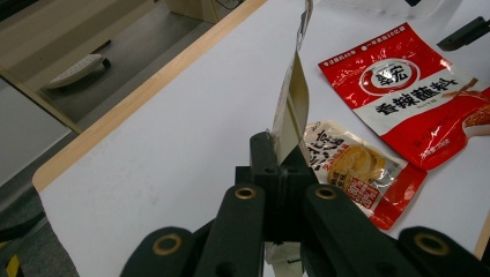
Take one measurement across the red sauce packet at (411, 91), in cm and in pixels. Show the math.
Real span ~ 20.5 cm
Edges: (362, 45), (466, 142)
Span in pixels = sqrt((466 - 362)**2 + (142 - 45)**2) = 142 px
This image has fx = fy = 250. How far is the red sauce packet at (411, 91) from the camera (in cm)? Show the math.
Depth = focal length * real span / span in pixels = 250 * 20.5 / 142 = 36.1 cm
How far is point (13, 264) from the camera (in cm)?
103.3
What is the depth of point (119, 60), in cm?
179.6
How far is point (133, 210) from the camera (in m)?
0.344
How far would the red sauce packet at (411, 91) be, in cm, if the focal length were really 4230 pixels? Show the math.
Depth = focal length * real span / span in pixels = 4230 * 20.5 / 142 = 610.7 cm
